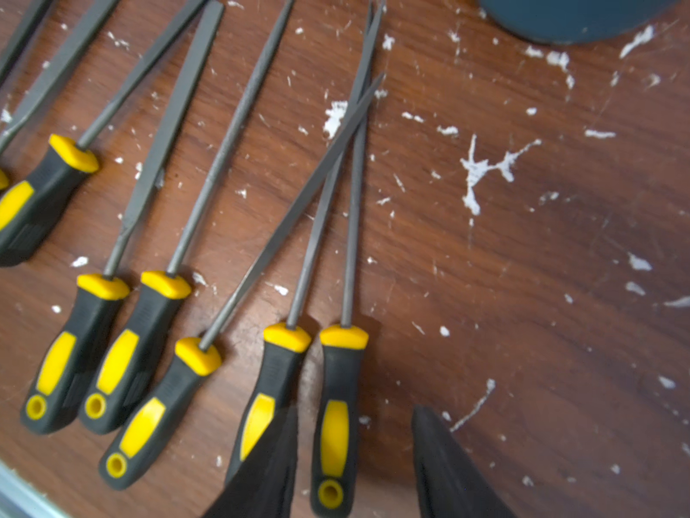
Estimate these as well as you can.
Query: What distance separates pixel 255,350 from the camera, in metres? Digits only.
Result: 0.118
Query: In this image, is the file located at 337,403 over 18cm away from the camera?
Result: Nope.
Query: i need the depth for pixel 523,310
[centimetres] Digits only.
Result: 10.7
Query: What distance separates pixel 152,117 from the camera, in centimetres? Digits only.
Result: 12.8
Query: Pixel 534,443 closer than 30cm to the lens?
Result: Yep.
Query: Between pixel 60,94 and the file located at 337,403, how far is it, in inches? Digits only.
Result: 7.1
